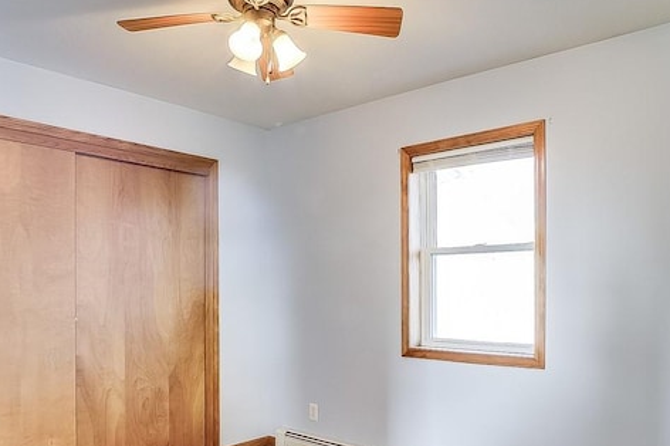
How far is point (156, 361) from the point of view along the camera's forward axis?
11.5ft

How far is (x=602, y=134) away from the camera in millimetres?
2730

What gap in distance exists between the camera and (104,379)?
127 inches

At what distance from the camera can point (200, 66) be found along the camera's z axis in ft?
9.84

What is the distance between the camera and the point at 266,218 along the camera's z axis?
4.18 m

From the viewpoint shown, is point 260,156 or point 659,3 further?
point 260,156

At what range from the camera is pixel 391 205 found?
3.51 m

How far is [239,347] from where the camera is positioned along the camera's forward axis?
3.95m

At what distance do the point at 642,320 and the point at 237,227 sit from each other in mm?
2607

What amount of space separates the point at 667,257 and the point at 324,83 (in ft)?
6.58

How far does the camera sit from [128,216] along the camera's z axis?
3419 mm

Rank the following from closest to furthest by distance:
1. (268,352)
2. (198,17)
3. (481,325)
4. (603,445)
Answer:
(198,17) < (603,445) < (481,325) < (268,352)

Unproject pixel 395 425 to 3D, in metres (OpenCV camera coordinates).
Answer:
(0.37, 1.24, 3.39)

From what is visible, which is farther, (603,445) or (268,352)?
(268,352)

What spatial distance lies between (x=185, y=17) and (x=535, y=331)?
2.22 metres

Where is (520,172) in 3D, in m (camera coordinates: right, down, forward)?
(1.02, -0.28, 3.07)

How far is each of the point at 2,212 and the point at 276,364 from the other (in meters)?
2.10

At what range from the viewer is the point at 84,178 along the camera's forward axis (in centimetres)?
321

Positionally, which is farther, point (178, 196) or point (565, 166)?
point (178, 196)

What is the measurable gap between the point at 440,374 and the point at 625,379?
981mm

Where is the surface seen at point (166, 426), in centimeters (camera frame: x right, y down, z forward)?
(-109, 131, 354)

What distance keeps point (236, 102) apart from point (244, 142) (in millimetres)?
528

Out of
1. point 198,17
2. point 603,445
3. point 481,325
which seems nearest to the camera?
point 198,17
